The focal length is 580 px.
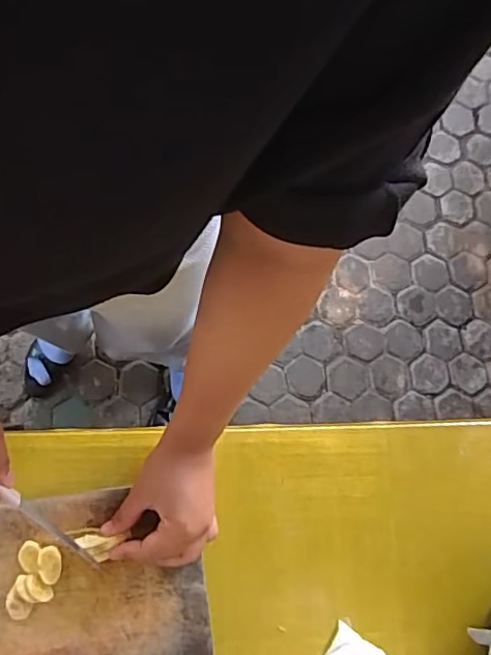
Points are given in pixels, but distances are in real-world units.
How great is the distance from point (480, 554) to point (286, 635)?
0.219 m

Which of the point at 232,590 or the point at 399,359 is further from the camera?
the point at 399,359

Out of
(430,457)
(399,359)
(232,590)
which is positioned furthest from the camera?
(399,359)

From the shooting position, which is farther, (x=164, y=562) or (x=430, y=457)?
(x=430, y=457)

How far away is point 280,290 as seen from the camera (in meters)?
0.422

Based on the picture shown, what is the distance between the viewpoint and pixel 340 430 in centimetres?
65.1

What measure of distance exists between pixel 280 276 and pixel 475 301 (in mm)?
1351

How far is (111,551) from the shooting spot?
21.08 inches

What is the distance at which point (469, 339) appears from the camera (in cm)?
160.4

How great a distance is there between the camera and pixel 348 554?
62.5 centimetres

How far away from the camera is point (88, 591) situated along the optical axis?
0.551 m

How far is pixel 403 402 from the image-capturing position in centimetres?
152.6

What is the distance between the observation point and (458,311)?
160.2cm

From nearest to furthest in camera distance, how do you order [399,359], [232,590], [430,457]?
[232,590] < [430,457] < [399,359]

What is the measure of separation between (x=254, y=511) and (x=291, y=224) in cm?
34.9

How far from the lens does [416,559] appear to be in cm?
64.3

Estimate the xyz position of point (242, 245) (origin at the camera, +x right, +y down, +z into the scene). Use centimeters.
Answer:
(-0.5, -5.9, 40.8)

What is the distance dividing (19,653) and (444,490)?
0.455m

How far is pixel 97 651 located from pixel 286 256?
1.353 ft

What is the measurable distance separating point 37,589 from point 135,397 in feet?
2.804

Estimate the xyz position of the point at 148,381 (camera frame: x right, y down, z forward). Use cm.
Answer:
(-24.6, 12.9, 139.1)

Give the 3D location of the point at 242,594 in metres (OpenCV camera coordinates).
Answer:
(-0.009, 0.262, 0.598)
